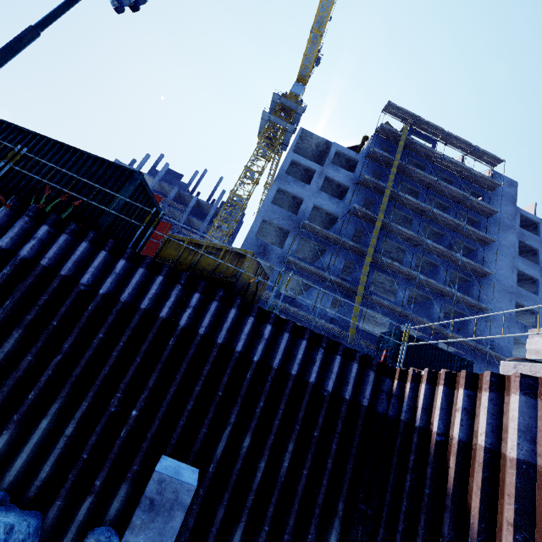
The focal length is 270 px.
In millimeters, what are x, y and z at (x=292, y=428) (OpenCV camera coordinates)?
(507, 3709, 6363)

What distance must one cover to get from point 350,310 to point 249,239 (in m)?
11.3

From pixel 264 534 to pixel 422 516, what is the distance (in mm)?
3133

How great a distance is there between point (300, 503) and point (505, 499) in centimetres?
386

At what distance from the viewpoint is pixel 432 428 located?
561 cm

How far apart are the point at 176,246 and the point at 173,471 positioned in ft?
23.4

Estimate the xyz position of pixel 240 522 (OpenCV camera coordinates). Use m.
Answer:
(-0.64, 5.19, 5.60)

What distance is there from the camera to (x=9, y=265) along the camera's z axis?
243 inches

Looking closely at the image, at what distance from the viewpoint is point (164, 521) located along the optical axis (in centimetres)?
348

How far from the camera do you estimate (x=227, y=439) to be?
6.02 meters

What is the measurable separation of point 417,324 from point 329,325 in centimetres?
808

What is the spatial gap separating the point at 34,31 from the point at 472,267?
35.1 metres

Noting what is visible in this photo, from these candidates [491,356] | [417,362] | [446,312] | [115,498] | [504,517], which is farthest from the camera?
[446,312]

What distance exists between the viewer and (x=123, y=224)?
8.84 meters

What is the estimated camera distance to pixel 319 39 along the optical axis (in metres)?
41.9

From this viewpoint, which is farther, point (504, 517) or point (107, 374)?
point (107, 374)

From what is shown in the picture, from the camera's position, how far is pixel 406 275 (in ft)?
86.7

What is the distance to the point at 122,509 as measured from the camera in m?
5.36

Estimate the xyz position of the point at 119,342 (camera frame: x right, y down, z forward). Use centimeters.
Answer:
(-343, 163, 616)

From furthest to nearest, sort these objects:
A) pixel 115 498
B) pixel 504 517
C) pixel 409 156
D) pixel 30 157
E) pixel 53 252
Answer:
1. pixel 409 156
2. pixel 30 157
3. pixel 53 252
4. pixel 115 498
5. pixel 504 517

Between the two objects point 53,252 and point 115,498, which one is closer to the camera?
point 115,498

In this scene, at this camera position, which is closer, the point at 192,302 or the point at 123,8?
the point at 192,302

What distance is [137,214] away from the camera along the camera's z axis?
368 inches
